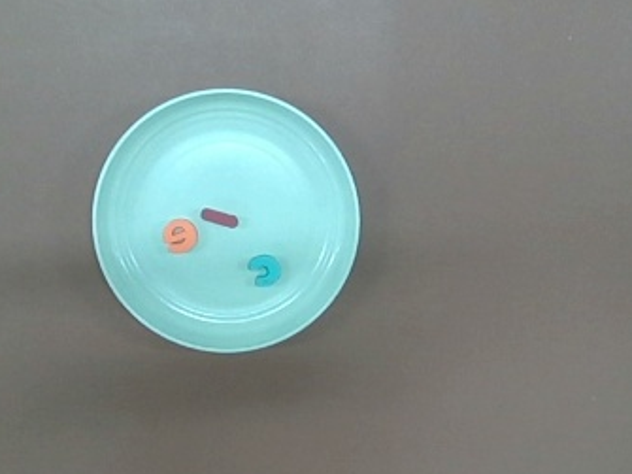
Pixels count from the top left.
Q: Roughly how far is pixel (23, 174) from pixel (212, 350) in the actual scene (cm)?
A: Straight line: 19.2 cm.
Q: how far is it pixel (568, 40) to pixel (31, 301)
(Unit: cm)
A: About 46.5 cm.
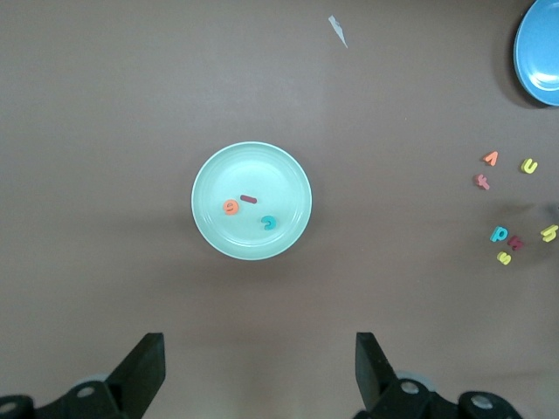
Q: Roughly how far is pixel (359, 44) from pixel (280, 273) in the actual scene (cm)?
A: Straight line: 41.3 cm.
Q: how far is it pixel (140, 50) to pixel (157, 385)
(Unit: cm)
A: About 52.2 cm.
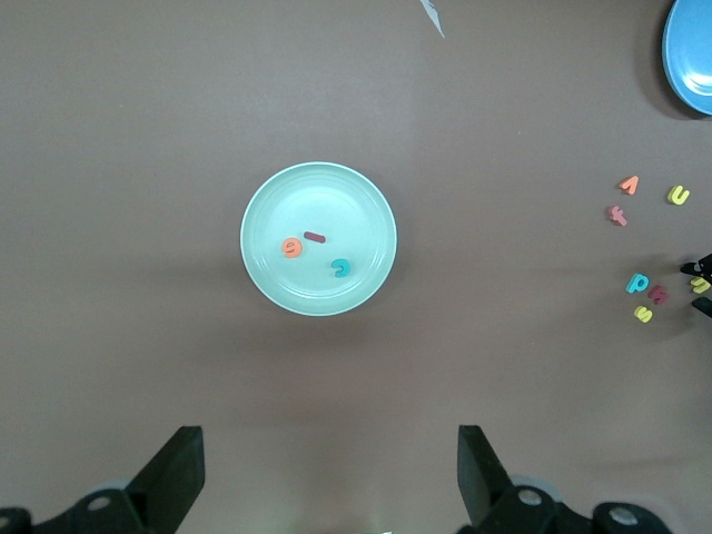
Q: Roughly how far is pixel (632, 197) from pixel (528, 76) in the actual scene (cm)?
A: Straight line: 23.5 cm.
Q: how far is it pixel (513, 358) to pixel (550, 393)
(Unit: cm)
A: About 9.2 cm.
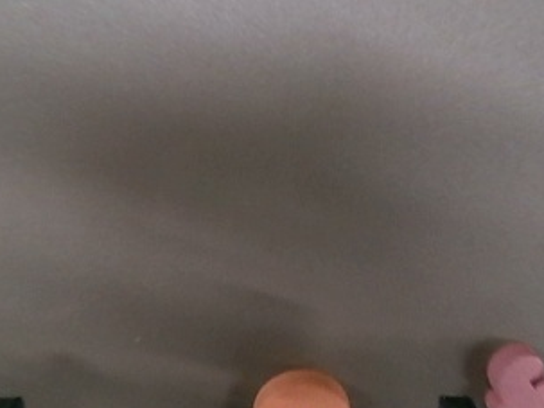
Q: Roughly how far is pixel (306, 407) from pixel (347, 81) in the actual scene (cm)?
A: Straight line: 8.1 cm.
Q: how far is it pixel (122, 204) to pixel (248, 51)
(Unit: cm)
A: About 4.7 cm.
